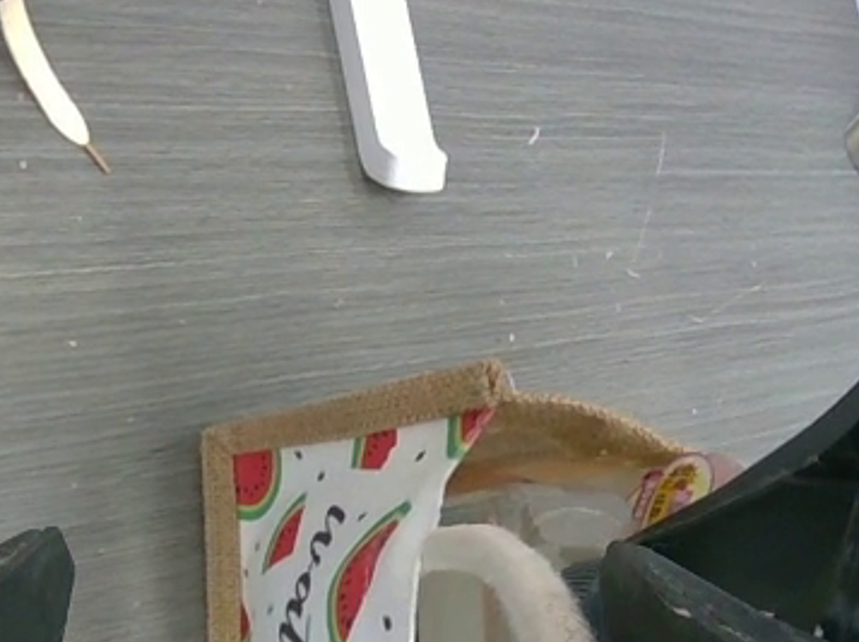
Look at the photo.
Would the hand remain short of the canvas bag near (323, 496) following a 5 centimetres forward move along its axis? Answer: Yes
